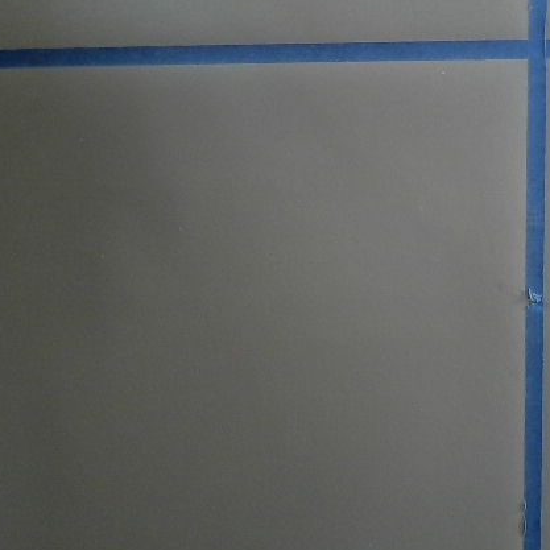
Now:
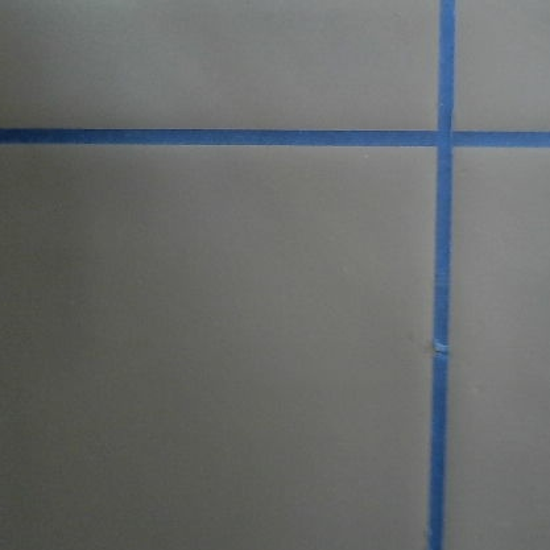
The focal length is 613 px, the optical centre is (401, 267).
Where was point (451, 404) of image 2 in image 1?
[548, 362]
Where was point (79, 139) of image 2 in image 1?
[99, 60]
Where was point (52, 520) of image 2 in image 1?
[92, 504]
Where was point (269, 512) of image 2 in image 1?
[341, 488]
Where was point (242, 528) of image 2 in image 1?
[310, 507]
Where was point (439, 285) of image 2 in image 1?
[533, 224]
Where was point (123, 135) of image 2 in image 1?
[151, 54]
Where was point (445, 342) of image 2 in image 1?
[540, 291]
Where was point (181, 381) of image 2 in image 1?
[233, 344]
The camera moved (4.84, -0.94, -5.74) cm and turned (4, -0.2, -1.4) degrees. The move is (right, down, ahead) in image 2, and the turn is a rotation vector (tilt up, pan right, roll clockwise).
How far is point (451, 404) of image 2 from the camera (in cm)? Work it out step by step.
Same point in image 1: (548, 362)
Lens distortion: small
With the camera's turn undone = (548, 362) rotated by (-4, 0.2, 1.4) degrees = (549, 410)
Shift in x = 549 - 451 = 98 px
Pixels from centre = 549 - 401 = 148 px
Depth = (focal length * move right - pixels from centre * move ahead) / shift = (613 * 4.84 - 148 * (-5.74)) / 98 = (2966.92 - (-849.52)) / 98 = 3816.44 / 98 = 38.9 cm
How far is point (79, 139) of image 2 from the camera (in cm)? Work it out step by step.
Same point in image 1: (99, 60)
Lens distortion: small
With the camera's turn undone = (99, 60) rotated by (-4, 0.2, 1.4) degrees = (112, 100)
Shift in y = 100 - 139 = -39 px
Pixels from centre = 100 - 267 = -167 px
Depth = (focal length * move down - pixels from centre * move ahead) / shift = (613 * (-0.94) - (-167) * (-5.74)) / (-39) = (-576.22 - 958.58) / (-39) = -1534.8 / (-39) = 39.4 cm
